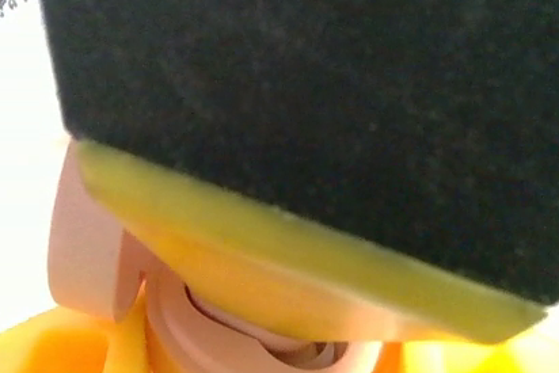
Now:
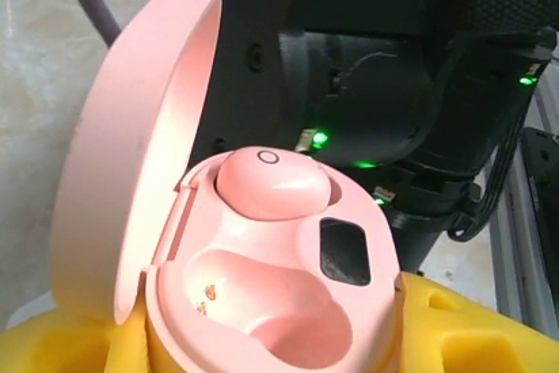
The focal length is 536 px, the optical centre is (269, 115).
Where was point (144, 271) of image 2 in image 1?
moved
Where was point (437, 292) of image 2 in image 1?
moved
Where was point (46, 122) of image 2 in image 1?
hidden
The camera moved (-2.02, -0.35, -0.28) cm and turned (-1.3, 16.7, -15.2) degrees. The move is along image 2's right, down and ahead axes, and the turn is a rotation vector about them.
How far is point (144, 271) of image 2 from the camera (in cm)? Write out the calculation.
In image 1: it moved, so can't triangulate
Depth ≈ 7.8 cm
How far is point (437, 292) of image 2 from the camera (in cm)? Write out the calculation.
In image 1: it moved, so can't triangulate
Depth ≈ 8.1 cm
